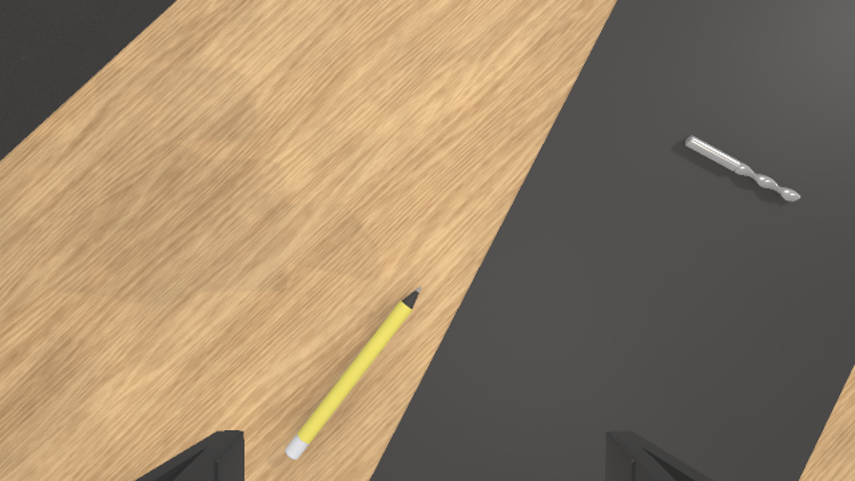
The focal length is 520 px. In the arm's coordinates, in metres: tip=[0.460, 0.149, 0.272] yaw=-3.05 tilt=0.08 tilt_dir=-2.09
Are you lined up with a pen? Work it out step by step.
Pen: at (352, 376)
Where the gripper would land: (410, 327)
Error right in the picture ≈ -0.036 m
Error up in the picture ≈ -0.028 m
Picture right, in the arm's axes = (cos(yaw), sin(yaw)) = (cos(-3.05), sin(-3.05)) = (-0.996, -0.091)
Picture up, in the arm's axes = (-sin(yaw), cos(yaw)) = (0.091, -0.996)
Move = error right × picture right + error up × picture up = -0.036 × (-0.996, -0.091) + (-0.028) × (0.091, -0.996) = (0.033, 0.031) m
Target = tip + move = (0.460, 0.149) + (0.033, 0.031) = (0.493, 0.180) m
Length of the move = √(0.033² + 0.031²) = 0.045 m
Lined up (within 0.02 m)? 0.045 ≥ 0.02, so no
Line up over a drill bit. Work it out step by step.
Drill bit: at (739, 167)
Where the gripper would land: (410, 327)
Error right in the picture ≈ 0.212 m
Error up in the picture ≈ 0.103 m
Picture right, in the arm's axes = (cos(yaw), sin(yaw)) = (cos(-3.05), sin(-3.05)) = (-0.996, -0.091)
Picture up, in the arm's axes = (-sin(yaw), cos(yaw)) = (0.091, -0.996)
Move = error right × picture right + error up × picture up = 0.212 × (-0.996, -0.091) + 0.103 × (0.091, -0.996) = (-0.202, -0.122) m
Target = tip + move = (0.460, 0.149) + (-0.202, -0.122) = (0.258, 0.027) m
Length of the move = √((-0.202)² + (-0.122)²) = 0.236 m
Already lined up (within 0.02 m)? 0.236 ≥ 0.02, so no
